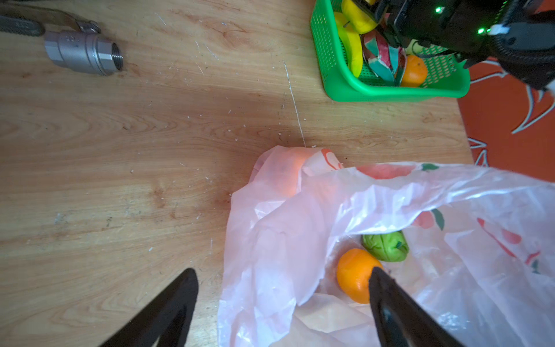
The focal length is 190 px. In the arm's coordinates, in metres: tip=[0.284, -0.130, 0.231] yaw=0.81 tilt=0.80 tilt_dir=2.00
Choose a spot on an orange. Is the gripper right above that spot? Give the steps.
Orange: pixel (357, 263)
Going straight down, the gripper lands at: (227, 242)
Error right in the picture ≈ 0.169 m
Error up in the picture ≈ -0.025 m
Picture right, in the arm's axes = (cos(yaw), sin(yaw)) = (cos(0.81), sin(0.81)) = (0.689, 0.724)
Picture up, in the arm's axes = (-sin(yaw), cos(yaw)) = (-0.724, 0.689)
Move = error right · picture right + error up · picture up = 0.169 · (0.689, 0.724) + (-0.025) · (-0.724, 0.689) = (0.135, 0.105) m
Target = tip + move = (0.284, -0.130) + (0.135, 0.105) = (0.419, -0.025) m
Distance to move = √(0.135² + 0.105²) = 0.171 m
Lined up (within 0.02 m)? 0.171 ≥ 0.02, so no
